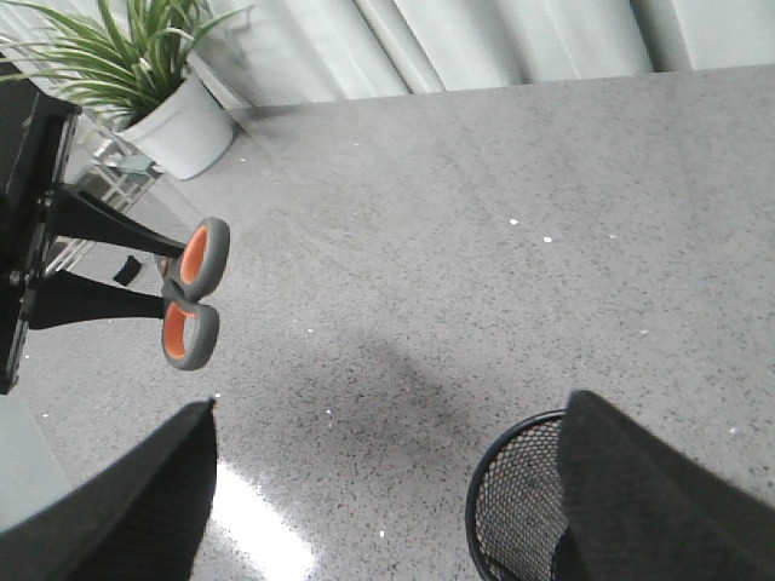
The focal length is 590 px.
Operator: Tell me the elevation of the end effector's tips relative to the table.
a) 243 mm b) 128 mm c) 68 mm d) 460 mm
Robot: a) 243 mm
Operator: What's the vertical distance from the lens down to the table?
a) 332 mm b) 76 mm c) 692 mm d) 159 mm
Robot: a) 332 mm
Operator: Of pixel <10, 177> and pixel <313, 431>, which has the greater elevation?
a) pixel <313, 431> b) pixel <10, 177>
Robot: b) pixel <10, 177>
